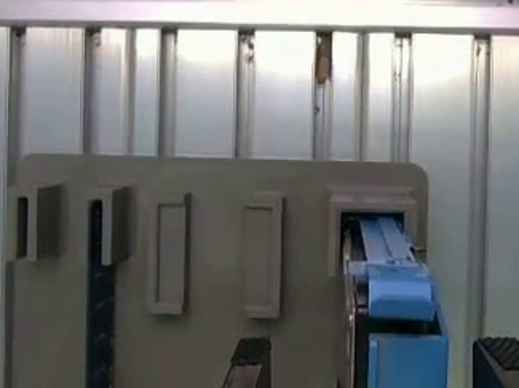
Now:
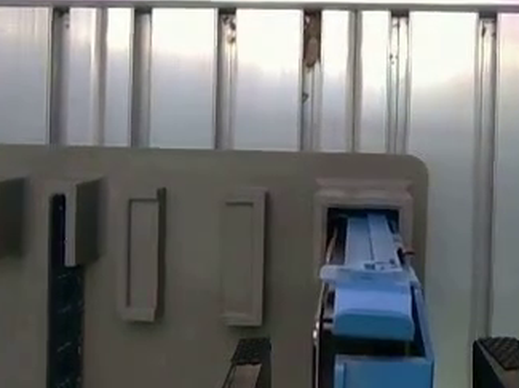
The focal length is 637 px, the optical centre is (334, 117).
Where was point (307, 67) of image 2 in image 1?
[319, 83]
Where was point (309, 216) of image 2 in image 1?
[323, 219]
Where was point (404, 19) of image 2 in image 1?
[407, 40]
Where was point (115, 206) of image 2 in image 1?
[145, 210]
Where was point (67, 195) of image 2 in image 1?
[104, 201]
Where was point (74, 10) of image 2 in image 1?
[105, 30]
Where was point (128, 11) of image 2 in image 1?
[155, 32]
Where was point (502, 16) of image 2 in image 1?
[495, 38]
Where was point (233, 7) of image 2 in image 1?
[252, 28]
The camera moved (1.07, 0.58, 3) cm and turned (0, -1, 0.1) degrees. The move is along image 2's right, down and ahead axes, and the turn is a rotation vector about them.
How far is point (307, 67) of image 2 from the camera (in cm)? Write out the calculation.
Same point in image 1: (319, 83)
Lens distortion: small
Without the rotation = (319, 83) rotated by (0, 1, -0.1) degrees = (330, 83)
Disparity in x = 330 - 307 = 23 px
Pixels from centre = 330 - 334 = -4 px
Depth = (focal length * move right - pixels from centre * move ahead) / disparity = (637 * 1.07 - (-4) * 3) / 23 = (681.59 - (-12)) / 23 = 693.59 / 23 = 30.2 cm
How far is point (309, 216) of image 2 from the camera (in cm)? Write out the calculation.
Same point in image 1: (323, 219)
Lens distortion: small
Without the rotation = (323, 219) rotated by (0, 1, -0.1) degrees = (334, 219)
Disparity in x = 334 - 309 = 25 px
Pixels from centre = 334 - 334 = 0 px
Depth = (focal length * move right - pixels from centre * move ahead) / disparity = (637 * 1.07 - 0 * 3) / 25 = (681.59 - 0) / 25 = 681.59 / 25 = 27.3 cm
